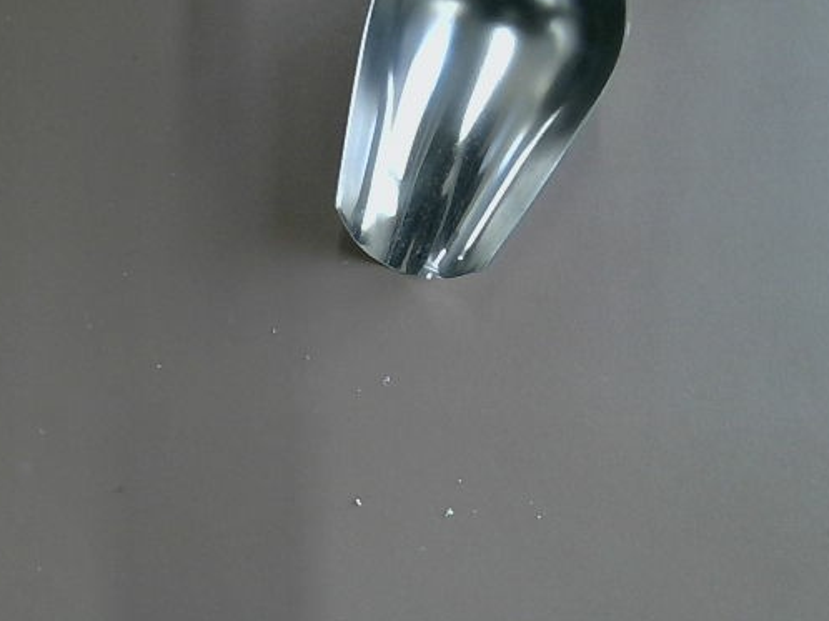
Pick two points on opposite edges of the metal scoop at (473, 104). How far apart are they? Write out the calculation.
True size ~ 8.9 cm
Edge pixels: (354, 83), (579, 123)
Size in the image = sqrt((579 - 354)**2 + (123 - 83)**2) = 229 px
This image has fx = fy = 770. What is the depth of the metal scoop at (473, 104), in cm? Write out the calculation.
Distance = focal length * true size / size in the image = 770 * 8.9 / 229 = 29.9 cm
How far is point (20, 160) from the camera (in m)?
0.35
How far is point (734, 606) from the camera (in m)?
0.32
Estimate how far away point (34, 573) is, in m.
0.35
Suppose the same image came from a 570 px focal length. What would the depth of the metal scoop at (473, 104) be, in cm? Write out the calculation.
Distance = focal length * true size / size in the image = 570 * 8.9 / 229 = 22.2 cm
